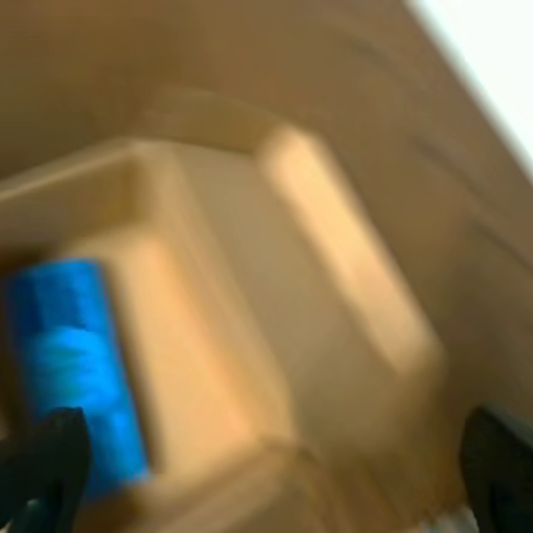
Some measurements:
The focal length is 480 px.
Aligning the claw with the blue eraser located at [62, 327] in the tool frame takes 13.0 cm to the left and 8.8 cm down.
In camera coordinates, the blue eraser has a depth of 29.7 cm.
